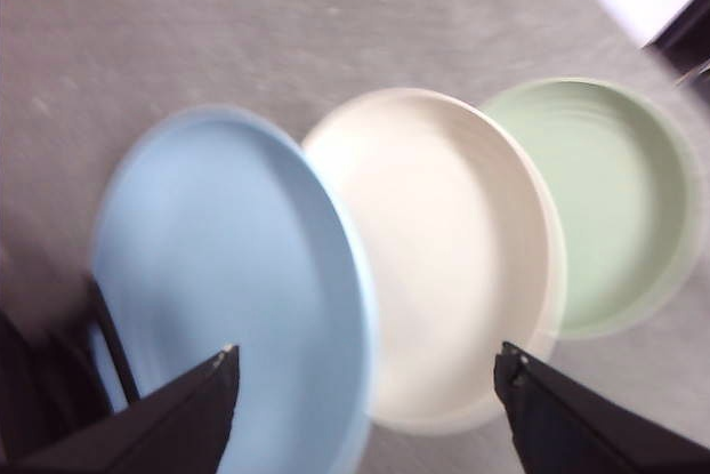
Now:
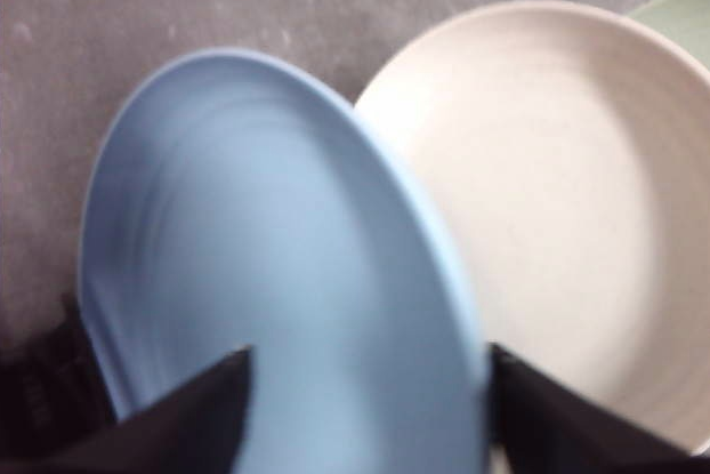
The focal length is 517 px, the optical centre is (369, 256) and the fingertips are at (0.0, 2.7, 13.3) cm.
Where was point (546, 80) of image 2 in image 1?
[424, 141]
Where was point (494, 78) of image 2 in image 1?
[391, 139]
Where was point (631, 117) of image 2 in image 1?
[477, 165]
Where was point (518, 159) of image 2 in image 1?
[409, 194]
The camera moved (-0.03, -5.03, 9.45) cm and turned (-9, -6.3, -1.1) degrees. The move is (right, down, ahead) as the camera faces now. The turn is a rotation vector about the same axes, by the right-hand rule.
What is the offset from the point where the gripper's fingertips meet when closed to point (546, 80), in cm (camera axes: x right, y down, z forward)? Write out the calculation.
Same point in image 1: (424, 141)
Lens distortion: small
With the camera's turn undone = (424, 141) rotated by (9, 6.3, 1.1) degrees = (490, 50)
Shift in x = 490 - 546 = -56 px
Pixels from centre = 490 - 369 = 121 px
Depth = (focal length * move right - pixels from centre * move ahead) / shift = (517 * (-0.03) - 121 * 9.45) / (-56) = (-15.51 - 1143.45) / (-56) = -1158.96 / (-56) = 20.7 cm
Right of the camera = (x - centre x) * depth / focal length = (546 - 369) * 20.7 / 517 = 7.1 cm
Down from the camera = (y - centre y) * depth / focal length = (80 - 256) * 20.7 / 517 = -7.0 cm
Offset = (right, down, depth) - fingertips = (7.1, -7.0, 20.7) - (0.0, 2.7, 13.3) = (7.1, -9.7, 7.4) cm
Would the fingertips close on that exact spot? no
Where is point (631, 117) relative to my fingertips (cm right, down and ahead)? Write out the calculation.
Same point in image 1: (477, 165)
Lens distortion: small
With the camera's turn undone = (477, 165) rotated by (9, 6.3, 1.1) degrees = (547, 77)
Shift in x = 547 - 631 = -84 px
Pixels from centre = 547 - 369 = 178 px
Depth = (focal length * move right - pixels from centre * move ahead) / shift = (517 * (-0.03) - 178 * 9.45) / (-84) = (-15.51 - 1682.1) / (-84) = -1697.61 / (-84) = 20.2 cm
Right of the camera = (x - centre x) * depth / focal length = (631 - 369) * 20.2 / 517 = 10.2 cm
Down from the camera = (y - centre y) * depth / focal length = (117 - 256) * 20.2 / 517 = -5.4 cm
Offset = (right, down, depth) - fingertips = (10.2, -5.4, 20.2) - (0.0, 2.7, 13.3) = (10.2, -8.1, 6.9) cm
Would the fingertips close on that exact spot? no
